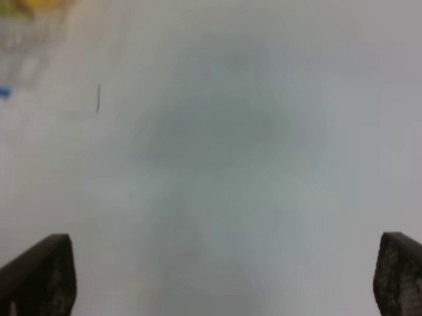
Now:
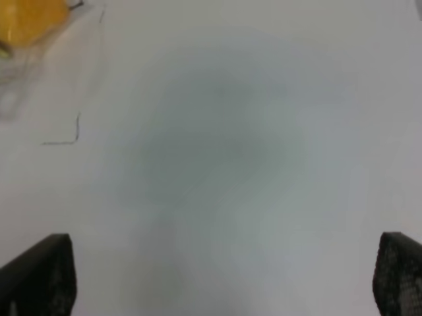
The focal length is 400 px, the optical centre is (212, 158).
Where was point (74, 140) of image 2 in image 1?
[95, 111]
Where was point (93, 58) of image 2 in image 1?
[115, 23]
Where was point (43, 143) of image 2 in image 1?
[64, 113]
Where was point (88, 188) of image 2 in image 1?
[108, 162]
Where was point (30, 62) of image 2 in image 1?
[50, 25]
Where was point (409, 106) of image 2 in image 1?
out of view
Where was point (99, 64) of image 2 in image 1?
[122, 29]
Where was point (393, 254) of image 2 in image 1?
on the gripper
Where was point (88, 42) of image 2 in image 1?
[110, 5]
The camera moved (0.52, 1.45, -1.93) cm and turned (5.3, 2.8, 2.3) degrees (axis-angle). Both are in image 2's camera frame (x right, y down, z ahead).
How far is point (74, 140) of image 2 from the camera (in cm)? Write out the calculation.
Same point in image 1: (95, 111)
Lens distortion: small
Corrected for the turn = (95, 111) rotated by (-5.3, -2.8, -2.3) degrees = (73, 153)
Parallax in y = 153 - 140 = 13 px
Pixels from centre = 153 - 158 = -5 px
Depth = (focal length * move down - pixels from centre * move ahead) / parallax = (400 * 1.45 - (-5) * (-1.93)) / 13 = (580 - 9.65) / 13 = 570.35 / 13 = 43.9 cm
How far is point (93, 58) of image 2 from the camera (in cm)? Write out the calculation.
Same point in image 1: (115, 23)
Lens distortion: small
Corrected for the turn = (115, 23) rotated by (-5.3, -2.8, -2.3) degrees = (92, 66)
Parallax in y = 66 - 58 = 8 px, too small to triangulate
Estimated depth ~ 50.2 cm
